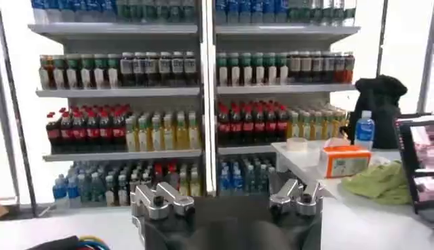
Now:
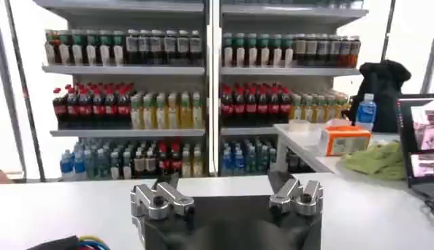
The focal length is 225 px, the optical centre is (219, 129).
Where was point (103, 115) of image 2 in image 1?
[97, 139]
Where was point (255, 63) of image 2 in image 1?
[251, 81]
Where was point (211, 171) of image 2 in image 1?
[209, 191]
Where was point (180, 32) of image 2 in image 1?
[174, 54]
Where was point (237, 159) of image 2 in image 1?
[236, 178]
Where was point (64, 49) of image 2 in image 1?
[58, 74]
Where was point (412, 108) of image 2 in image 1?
[412, 128]
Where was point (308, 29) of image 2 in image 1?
[301, 46]
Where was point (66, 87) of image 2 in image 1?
[61, 110]
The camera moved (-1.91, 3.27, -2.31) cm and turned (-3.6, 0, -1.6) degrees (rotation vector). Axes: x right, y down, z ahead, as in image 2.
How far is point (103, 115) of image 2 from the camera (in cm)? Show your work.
In image 1: (97, 139)
Lens distortion: small
With the camera's turn undone = (97, 139) rotated by (3.6, 0, 1.6) degrees = (97, 121)
Disparity in x = 97 − 103 = -6 px, too small to triangulate
Estimated depth ≈ 131.1 cm
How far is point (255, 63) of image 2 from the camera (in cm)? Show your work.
In image 1: (251, 81)
Lens distortion: small
With the camera's turn undone = (251, 81) rotated by (3.6, 0, 1.6) degrees = (253, 67)
Disparity in y = 67 − 63 = 4 px, too small to triangulate
Estimated depth ≈ 136.8 cm
